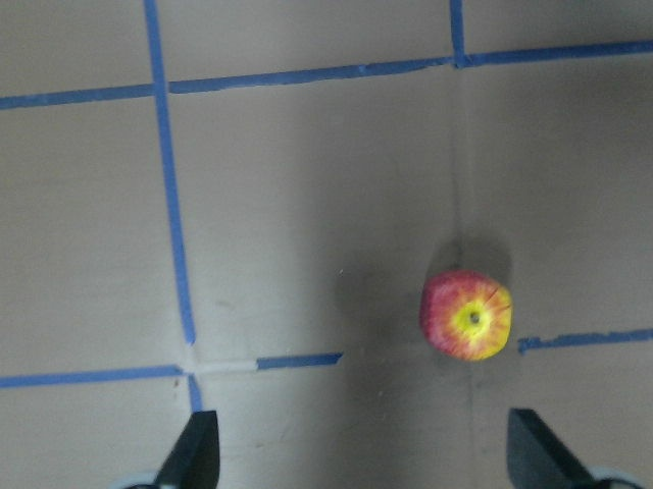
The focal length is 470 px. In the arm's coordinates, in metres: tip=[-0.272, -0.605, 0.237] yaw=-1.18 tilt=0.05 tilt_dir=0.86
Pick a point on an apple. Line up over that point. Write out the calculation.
Apple: at (465, 311)
Spot straight below the gripper: (350, 296)
Offset right in the picture: about 0.081 m
Offset up in the picture: about -0.001 m
Picture right, in the arm's axes = (cos(yaw), sin(yaw)) = (cos(-1.18), sin(-1.18)) = (0.381, -0.925)
Picture up, in the arm's axes = (-sin(yaw), cos(yaw)) = (0.925, 0.381)
Move = offset right * picture right + offset up * picture up = 0.081 * (0.381, -0.925) + (-0.001) * (0.925, 0.381) = (0.030, -0.075) m
New position = tip + move = (-0.272, -0.605) + (0.030, -0.075) = (-0.242, -0.680) m
Distance to move = sqrt(0.030^2 + (-0.075)^2) = 0.081 m
Lined up already (within 0.02 m)? 0.081 >= 0.02, so no
